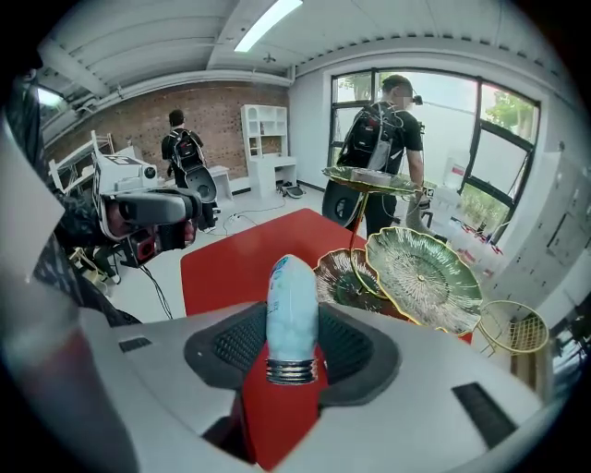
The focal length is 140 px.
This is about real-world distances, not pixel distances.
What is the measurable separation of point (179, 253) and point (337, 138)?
3.707 m

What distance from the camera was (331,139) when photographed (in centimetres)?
276.8

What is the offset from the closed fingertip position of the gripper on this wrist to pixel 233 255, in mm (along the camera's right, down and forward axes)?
(-200, 17, 335)

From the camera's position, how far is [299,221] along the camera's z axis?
60.7 cm

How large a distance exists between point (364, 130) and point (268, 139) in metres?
3.136

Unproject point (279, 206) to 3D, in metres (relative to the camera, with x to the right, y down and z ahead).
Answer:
(-0.300, -0.537, 2.616)

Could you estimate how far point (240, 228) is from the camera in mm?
2030

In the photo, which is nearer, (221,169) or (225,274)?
(225,274)

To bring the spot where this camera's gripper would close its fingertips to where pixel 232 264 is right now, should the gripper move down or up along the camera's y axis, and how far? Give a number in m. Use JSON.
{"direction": "down", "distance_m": 0.041}

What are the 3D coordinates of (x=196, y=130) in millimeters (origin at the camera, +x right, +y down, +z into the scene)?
(-1969, -2072, 2041)

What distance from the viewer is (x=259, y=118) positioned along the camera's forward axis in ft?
8.124

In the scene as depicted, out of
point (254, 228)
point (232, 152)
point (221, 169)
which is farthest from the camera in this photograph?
point (232, 152)

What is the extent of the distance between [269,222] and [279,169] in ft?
11.270

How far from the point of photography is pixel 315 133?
2738 millimetres

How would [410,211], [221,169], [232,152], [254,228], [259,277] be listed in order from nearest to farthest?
[259,277]
[254,228]
[410,211]
[221,169]
[232,152]

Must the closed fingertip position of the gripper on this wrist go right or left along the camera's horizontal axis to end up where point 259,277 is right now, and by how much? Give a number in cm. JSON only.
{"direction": "left", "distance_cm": 9.4}

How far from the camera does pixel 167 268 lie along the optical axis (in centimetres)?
139.8

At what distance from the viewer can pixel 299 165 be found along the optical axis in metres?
3.475

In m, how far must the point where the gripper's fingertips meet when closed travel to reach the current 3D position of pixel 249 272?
0.312

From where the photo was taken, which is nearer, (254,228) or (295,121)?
(254,228)

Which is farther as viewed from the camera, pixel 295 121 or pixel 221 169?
pixel 295 121

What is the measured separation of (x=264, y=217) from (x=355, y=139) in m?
1.809

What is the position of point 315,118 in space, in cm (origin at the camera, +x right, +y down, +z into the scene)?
(44.9, -256.6, 254.7)

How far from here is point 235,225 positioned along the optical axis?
82.36 inches

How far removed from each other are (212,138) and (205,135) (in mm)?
166

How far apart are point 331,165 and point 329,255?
338.8 cm

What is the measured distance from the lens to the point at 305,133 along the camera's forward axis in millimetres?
2917
